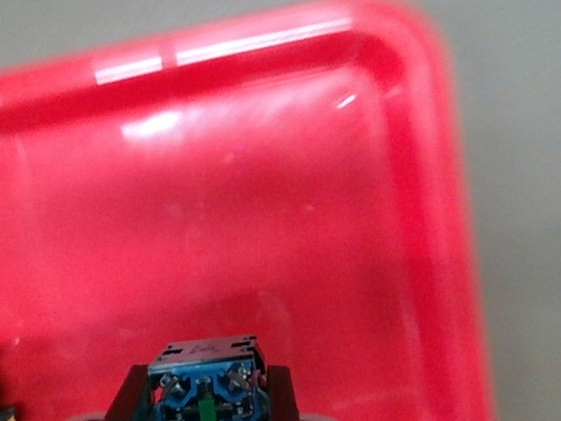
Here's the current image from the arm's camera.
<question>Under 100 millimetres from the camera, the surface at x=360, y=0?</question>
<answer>No</answer>
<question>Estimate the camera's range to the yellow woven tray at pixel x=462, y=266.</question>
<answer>I can't see the yellow woven tray here.</answer>
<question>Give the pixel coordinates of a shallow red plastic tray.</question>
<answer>x=421, y=157</answer>
